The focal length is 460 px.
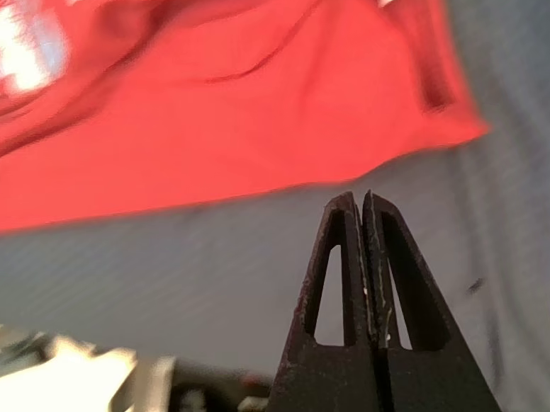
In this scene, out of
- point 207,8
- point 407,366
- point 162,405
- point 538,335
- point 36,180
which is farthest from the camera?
point 162,405

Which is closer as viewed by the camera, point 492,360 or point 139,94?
point 492,360

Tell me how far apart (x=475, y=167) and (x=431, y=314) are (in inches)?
6.51

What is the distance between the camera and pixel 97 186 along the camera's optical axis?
319mm

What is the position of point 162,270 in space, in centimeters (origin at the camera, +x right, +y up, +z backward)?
(-7.6, -4.5, -31.9)

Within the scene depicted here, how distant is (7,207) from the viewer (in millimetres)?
350

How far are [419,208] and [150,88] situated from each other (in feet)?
0.594

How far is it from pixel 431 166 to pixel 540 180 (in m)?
0.054

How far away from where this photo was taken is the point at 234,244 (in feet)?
0.964

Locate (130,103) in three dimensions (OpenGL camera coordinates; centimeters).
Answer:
(-9.1, 6.5, -30.2)

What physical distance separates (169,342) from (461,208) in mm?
228

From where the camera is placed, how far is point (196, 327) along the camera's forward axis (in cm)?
32.2

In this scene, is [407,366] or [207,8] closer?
[407,366]

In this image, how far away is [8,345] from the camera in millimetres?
1110

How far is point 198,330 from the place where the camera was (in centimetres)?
32.2

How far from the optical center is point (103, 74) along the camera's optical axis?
0.990 ft

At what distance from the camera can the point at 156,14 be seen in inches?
11.24

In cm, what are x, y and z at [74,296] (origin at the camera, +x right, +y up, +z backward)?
(-15.2, -7.0, -36.2)

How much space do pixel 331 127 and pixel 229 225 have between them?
92 millimetres

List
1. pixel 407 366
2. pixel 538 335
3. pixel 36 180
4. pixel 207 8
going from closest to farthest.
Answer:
1. pixel 407 366
2. pixel 538 335
3. pixel 207 8
4. pixel 36 180

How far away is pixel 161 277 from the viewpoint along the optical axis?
1.052 ft

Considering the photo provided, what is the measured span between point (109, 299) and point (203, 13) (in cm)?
21.0

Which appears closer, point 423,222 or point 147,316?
point 423,222
